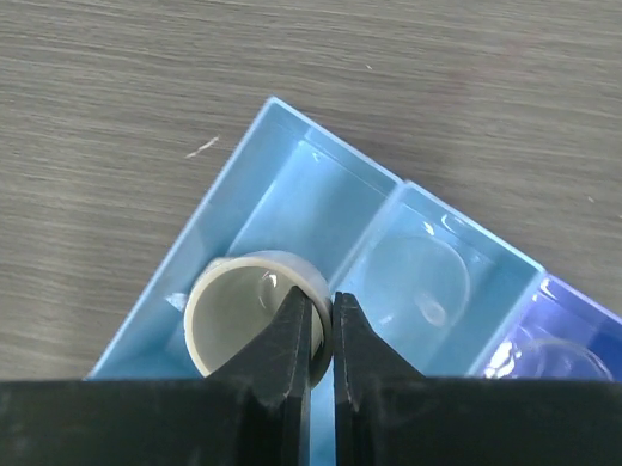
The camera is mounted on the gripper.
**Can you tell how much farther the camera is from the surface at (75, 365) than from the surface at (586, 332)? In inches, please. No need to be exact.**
2 in.

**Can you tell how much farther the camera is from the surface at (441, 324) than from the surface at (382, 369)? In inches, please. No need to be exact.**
8 in.

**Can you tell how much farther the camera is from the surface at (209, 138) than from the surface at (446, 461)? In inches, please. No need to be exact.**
10 in.

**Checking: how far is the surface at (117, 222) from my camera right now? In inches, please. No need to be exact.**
Estimated at 12 in.

